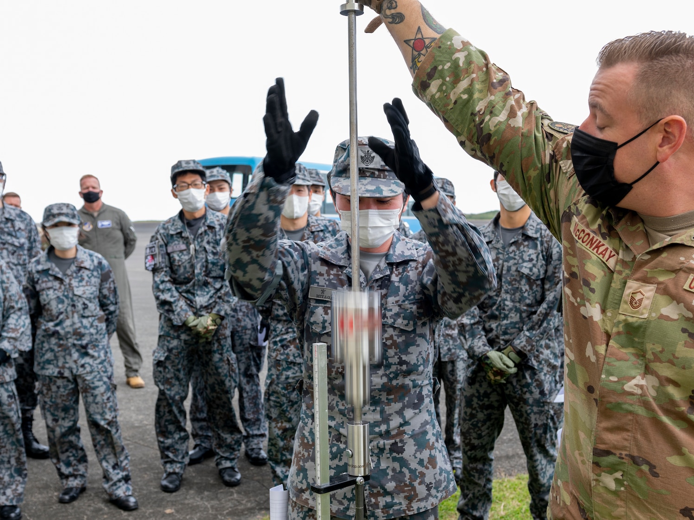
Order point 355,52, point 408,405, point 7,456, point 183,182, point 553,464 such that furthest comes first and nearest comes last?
point 183,182
point 7,456
point 553,464
point 408,405
point 355,52

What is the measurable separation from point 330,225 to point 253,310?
1074mm

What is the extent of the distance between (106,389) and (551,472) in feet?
10.3

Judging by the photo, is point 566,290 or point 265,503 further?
point 265,503

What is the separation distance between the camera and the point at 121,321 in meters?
7.60

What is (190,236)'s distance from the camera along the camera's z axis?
5.17m

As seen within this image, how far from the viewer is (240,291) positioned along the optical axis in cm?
220

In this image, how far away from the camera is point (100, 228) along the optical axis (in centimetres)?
818

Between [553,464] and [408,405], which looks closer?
[408,405]

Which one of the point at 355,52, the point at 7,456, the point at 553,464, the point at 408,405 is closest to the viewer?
the point at 355,52

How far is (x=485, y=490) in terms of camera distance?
3800mm

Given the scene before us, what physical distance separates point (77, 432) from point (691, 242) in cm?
449

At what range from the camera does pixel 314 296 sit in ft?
7.86

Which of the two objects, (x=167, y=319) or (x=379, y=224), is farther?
(x=167, y=319)

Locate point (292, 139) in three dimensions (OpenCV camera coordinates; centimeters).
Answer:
(-16, -36, 189)

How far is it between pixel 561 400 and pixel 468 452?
0.66 meters

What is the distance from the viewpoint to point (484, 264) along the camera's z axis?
6.87ft

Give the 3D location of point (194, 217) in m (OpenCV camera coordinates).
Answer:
(-1.28, -0.36, 5.32)

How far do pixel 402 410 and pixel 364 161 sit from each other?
96 cm

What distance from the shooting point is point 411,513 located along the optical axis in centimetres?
231

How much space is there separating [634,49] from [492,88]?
1.33 ft

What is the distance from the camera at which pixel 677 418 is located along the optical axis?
4.59 feet

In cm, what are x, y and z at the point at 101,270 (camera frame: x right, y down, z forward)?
(-192, 8, 501)
